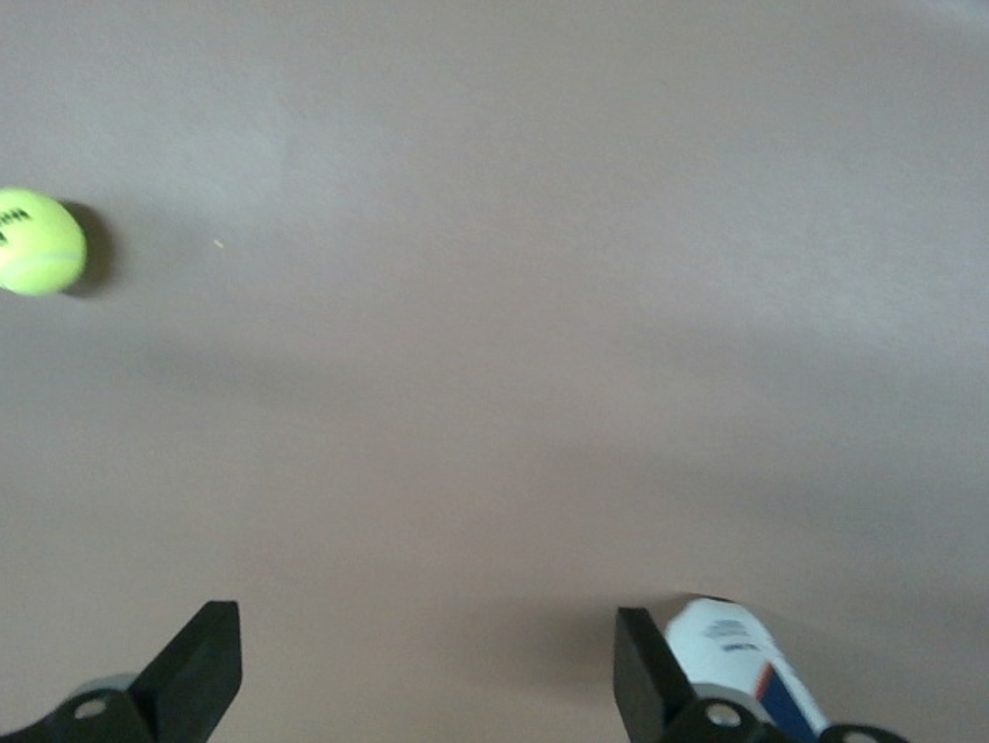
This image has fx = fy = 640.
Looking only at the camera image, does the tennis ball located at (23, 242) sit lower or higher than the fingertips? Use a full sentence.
In the camera image, the tennis ball located at (23, 242) appears higher than the fingertips.
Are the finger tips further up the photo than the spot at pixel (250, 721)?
Yes.
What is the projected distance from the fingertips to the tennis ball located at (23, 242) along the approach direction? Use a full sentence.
The tennis ball located at (23, 242) lies ahead of the gripper tips, along the gripper axis, by 25.3 cm.
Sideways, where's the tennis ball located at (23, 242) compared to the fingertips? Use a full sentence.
The lateral move that lines the hand up with the tennis ball located at (23, 242) is 27.5 cm to the left.
